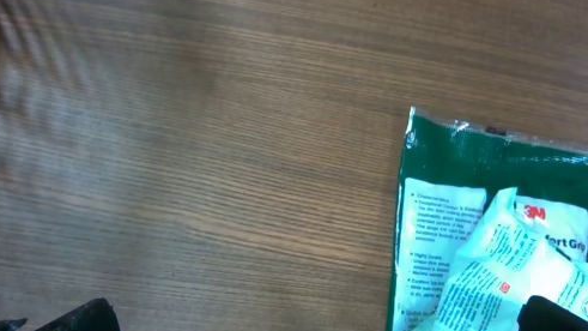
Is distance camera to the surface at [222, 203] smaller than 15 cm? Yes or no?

No

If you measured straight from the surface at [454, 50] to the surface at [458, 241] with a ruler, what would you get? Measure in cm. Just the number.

12.9

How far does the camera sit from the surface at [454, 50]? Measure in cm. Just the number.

26.0

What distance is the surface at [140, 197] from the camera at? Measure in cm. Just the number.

22.9

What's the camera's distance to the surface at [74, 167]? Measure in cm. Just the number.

23.0

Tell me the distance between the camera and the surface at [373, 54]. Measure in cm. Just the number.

25.5

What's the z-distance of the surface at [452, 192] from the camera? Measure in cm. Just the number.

23.2

